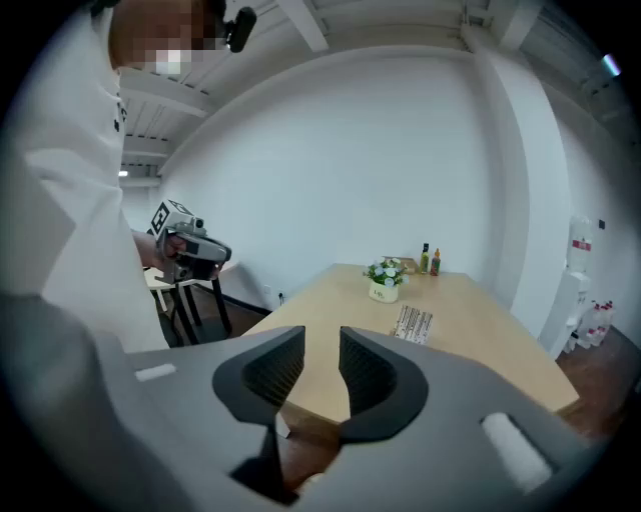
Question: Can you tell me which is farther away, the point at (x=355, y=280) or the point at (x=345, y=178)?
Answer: The point at (x=345, y=178)

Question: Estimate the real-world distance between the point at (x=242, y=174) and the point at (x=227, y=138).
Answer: Around 2.2 feet

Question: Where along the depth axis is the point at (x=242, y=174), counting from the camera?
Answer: Around 4.9 feet

